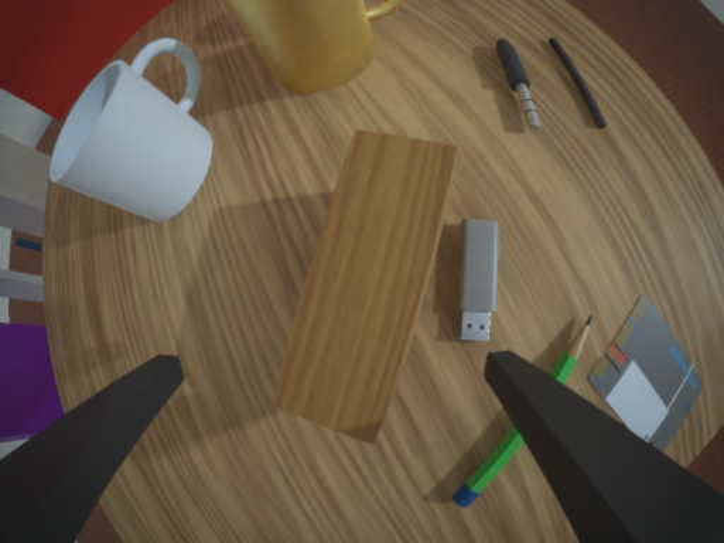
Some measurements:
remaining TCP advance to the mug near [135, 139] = 4.9 cm
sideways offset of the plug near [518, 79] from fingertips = right by 9.6 cm
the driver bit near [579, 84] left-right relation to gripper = right
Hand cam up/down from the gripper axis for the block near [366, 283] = up
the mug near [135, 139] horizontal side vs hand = left
